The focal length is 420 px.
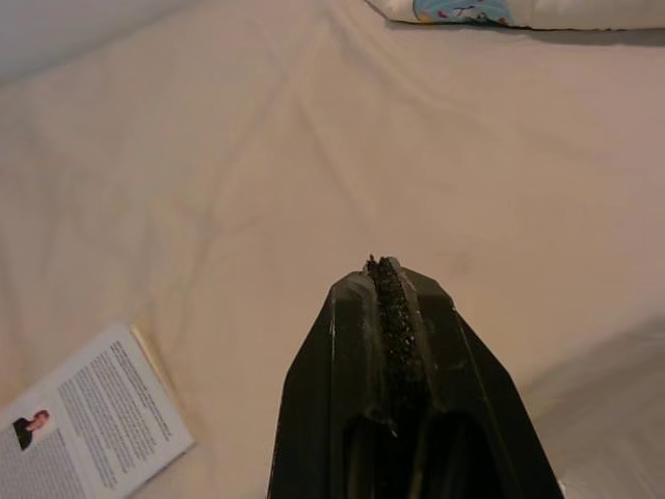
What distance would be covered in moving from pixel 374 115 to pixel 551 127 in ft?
0.636

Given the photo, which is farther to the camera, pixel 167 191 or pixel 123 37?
pixel 123 37

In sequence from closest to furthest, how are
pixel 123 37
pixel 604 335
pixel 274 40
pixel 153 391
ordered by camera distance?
pixel 604 335 → pixel 153 391 → pixel 274 40 → pixel 123 37

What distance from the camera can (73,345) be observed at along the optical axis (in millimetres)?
450

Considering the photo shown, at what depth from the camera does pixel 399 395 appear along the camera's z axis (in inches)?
2.52

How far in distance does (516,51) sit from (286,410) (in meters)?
0.545

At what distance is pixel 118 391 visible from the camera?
402 mm

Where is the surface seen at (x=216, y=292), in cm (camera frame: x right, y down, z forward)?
(-12.1, 4.8, 43.9)

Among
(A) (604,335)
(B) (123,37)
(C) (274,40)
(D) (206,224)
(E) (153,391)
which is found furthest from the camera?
(B) (123,37)

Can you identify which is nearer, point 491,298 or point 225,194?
point 491,298

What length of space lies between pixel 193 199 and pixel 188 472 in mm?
304

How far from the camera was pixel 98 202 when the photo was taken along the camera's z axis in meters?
0.567

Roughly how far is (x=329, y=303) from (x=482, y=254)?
327 mm

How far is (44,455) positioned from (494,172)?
499mm

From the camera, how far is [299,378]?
0.218 ft

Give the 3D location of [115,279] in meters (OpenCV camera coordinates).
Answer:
(-0.249, 0.038, 0.485)

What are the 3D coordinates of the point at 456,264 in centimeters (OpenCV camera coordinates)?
(11.0, 1.7, 38.0)

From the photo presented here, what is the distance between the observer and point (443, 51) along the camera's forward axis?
533 millimetres

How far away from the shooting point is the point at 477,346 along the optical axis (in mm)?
72

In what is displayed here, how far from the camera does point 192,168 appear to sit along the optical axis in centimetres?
55.4

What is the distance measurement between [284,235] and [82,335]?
0.791 ft

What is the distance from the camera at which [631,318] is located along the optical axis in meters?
0.324

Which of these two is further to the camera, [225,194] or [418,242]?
[225,194]
